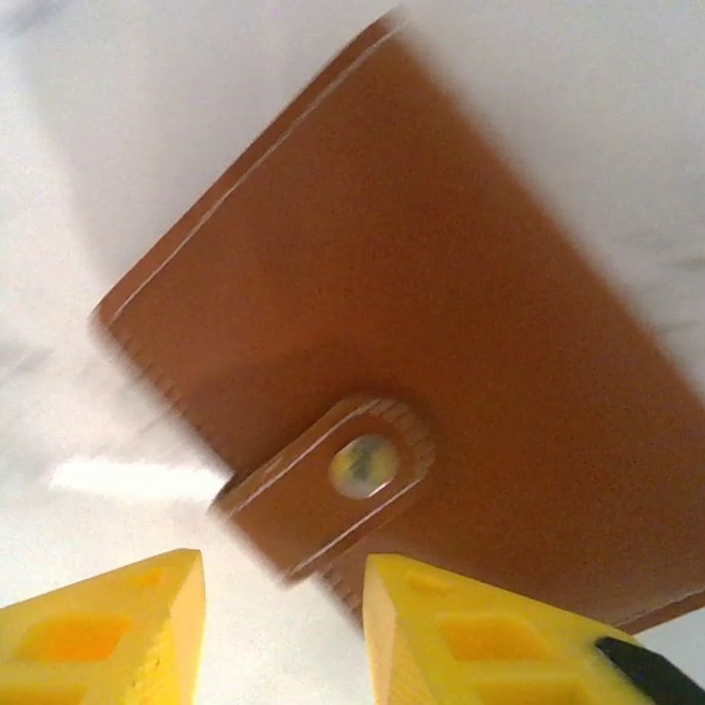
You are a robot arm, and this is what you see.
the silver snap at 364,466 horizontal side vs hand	Right
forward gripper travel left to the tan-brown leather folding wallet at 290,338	1 inch
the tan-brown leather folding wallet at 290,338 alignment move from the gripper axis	Right 0.1 cm, then up 3.3 cm
